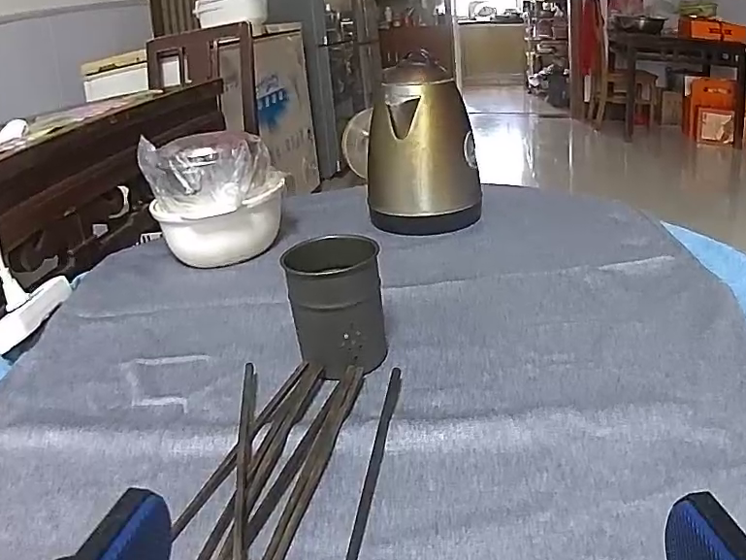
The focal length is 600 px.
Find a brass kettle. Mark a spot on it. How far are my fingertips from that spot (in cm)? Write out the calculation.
Where the fingertips would meet: pixel (414, 487), depth ≈ 12.9 cm
Brass kettle: pixel (423, 159), depth ≈ 74.2 cm
Ahead = object depth − fingertip depth = 74.2 − 12.9 = 61.3 cm
Right of the fingertips ≈ 1.7 cm
Down from the fingertips ≈ -24.3 cm
Straight-line distance = √(ahead² + right² + down²) = √(61.3² + 1.7² + (-24.3)²) = 66.0 cm
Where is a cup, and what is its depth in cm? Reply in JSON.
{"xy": [335, 312], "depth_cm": 47.4}
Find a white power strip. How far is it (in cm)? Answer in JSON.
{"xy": [24, 317], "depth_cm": 57.8}
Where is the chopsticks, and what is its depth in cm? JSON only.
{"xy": [274, 489], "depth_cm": 39.1}
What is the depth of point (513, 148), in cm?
360.3
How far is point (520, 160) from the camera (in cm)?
335.1
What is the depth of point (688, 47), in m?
3.517
